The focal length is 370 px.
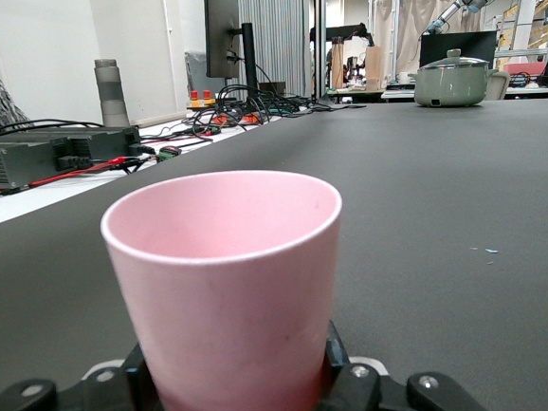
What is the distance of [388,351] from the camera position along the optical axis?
0.539ft

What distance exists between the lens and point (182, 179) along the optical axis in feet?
0.450

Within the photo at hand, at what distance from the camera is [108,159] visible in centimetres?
60.4

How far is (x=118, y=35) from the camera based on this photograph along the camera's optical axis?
2592mm

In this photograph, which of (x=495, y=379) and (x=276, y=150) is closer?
(x=495, y=379)

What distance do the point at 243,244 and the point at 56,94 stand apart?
8.836ft

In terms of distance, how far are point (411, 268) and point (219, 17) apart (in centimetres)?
121.2

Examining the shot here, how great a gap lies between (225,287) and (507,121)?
100.1 centimetres

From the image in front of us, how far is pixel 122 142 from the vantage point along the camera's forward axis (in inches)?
24.92

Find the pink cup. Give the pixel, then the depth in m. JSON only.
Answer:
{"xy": [228, 278], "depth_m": 0.085}

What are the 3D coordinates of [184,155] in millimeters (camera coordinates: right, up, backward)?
(-161, 90, -659)

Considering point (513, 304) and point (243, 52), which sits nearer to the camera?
point (513, 304)

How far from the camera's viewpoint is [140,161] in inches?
22.76

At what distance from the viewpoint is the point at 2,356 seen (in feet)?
0.565

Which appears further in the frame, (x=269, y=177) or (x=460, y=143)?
(x=460, y=143)

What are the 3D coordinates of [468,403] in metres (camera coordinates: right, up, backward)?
(0.052, -0.053, -0.096)

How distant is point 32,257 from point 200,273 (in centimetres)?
26.0

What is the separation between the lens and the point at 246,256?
0.085 metres
